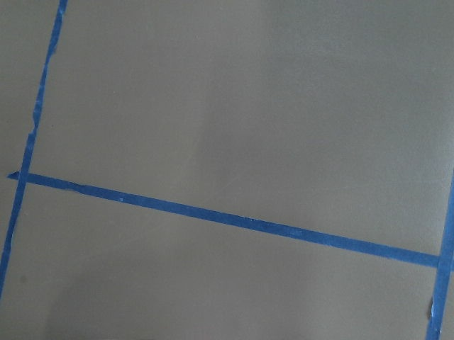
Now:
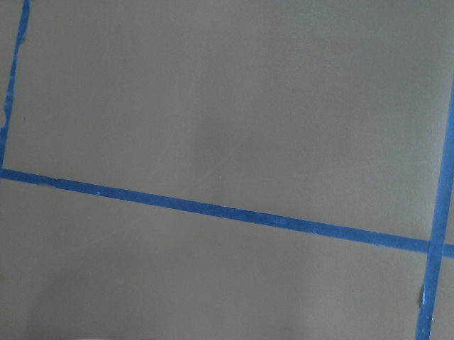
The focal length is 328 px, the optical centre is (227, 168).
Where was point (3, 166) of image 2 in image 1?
[29, 171]
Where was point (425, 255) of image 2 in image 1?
[435, 269]
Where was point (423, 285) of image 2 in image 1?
[432, 298]
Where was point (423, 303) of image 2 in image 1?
[432, 315]
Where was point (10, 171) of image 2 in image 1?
[37, 176]
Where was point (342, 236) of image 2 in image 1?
[356, 249]
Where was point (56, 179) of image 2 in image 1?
[81, 185]
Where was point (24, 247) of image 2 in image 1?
[47, 249]
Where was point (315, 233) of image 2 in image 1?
[329, 245]
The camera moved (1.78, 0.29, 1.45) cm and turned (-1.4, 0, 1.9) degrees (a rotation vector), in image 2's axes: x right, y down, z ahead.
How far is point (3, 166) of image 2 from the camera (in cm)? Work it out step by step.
Same point in image 1: (29, 171)
Lens distortion: small
Corrected for the turn = (29, 171) rotated by (1.4, 0, -1.9) degrees = (29, 170)
Shift in x = 29 − 3 = 26 px
Pixels from centre = 29 − 227 = -198 px
Depth = (focal length × move right − pixels from centre × move ahead) / shift = (328 × 1.78 − (-198) × 1.45) / 26 = (583.84 − (-287.1)) / 26 = 870.94 / 26 = 33.5 cm
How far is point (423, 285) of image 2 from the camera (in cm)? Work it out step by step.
Same point in image 1: (432, 298)
Lens distortion: small
Corrected for the turn = (432, 298) rotated by (1.4, 0, -1.9) degrees = (434, 282)
Shift in x = 434 − 423 = 11 px
Pixels from centre = 434 − 227 = 207 px
Depth = (focal length × move right − pixels from centre × move ahead) / shift = (328 × 1.78 − 207 × 1.45) / 11 = (583.84 − 300.15) / 11 = 283.69 / 11 = 25.8 cm
